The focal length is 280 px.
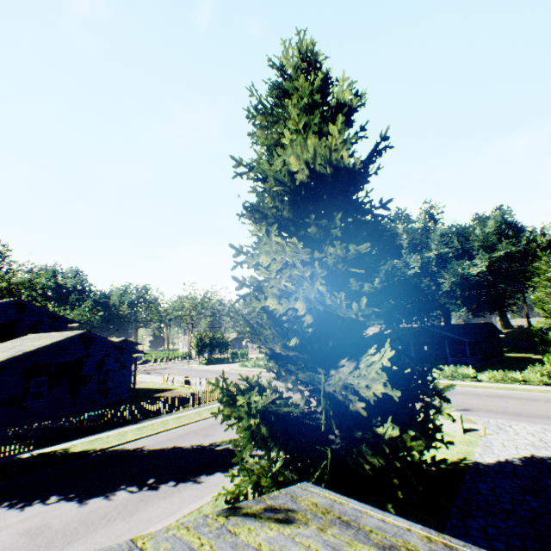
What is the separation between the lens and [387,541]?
268cm

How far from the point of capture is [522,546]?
7074 mm

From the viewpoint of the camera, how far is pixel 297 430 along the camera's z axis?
24.8 ft

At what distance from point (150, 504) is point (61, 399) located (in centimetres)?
1538

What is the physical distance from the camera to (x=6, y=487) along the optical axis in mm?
11391

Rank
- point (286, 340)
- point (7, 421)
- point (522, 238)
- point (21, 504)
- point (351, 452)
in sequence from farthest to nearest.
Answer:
point (522, 238), point (7, 421), point (21, 504), point (286, 340), point (351, 452)

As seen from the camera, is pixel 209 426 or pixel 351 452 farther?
pixel 209 426

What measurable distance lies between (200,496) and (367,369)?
8.35 metres

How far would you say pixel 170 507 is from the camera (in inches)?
373

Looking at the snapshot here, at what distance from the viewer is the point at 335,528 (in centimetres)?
285

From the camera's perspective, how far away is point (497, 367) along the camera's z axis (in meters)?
36.1

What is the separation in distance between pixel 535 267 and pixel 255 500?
58.5 meters

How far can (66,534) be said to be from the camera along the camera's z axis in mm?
8398

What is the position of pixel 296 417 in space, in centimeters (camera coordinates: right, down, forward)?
(56, 376, 726)

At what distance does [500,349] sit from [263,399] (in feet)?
178

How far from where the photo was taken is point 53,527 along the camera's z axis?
8.74 meters

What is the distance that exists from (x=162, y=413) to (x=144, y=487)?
1091 centimetres

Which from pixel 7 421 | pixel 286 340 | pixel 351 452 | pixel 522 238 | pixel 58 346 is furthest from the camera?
pixel 522 238

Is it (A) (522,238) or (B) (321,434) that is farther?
(A) (522,238)

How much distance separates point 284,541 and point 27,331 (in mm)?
34733

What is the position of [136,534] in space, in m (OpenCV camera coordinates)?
(-4.17, 7.75, 8.26)

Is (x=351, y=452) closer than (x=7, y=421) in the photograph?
Yes

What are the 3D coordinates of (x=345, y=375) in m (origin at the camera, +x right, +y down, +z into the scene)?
(1.74, 2.48, 6.82)
